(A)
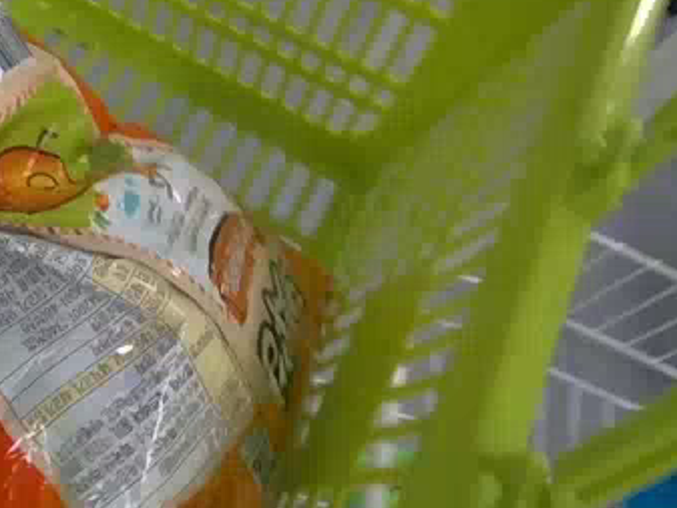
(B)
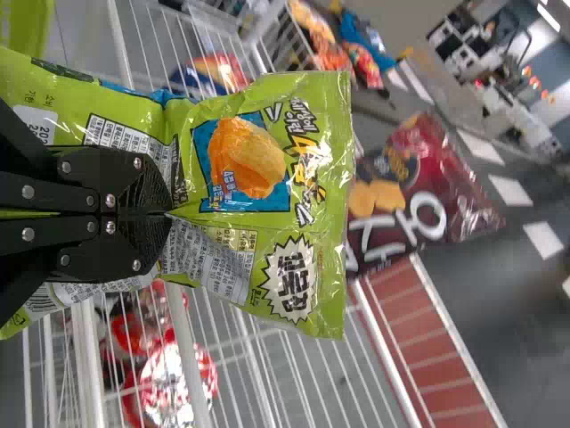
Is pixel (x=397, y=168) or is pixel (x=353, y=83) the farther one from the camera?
pixel (x=353, y=83)
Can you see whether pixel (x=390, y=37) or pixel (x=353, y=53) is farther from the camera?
pixel (x=390, y=37)
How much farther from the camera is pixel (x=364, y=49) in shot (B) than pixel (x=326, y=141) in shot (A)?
47.0 inches
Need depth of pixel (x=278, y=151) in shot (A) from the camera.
14.8 inches
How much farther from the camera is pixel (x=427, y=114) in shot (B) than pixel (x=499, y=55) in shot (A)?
4.4 inches
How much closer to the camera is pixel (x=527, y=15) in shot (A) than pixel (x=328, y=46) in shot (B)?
42.2 inches
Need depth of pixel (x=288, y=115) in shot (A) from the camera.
14.5 inches
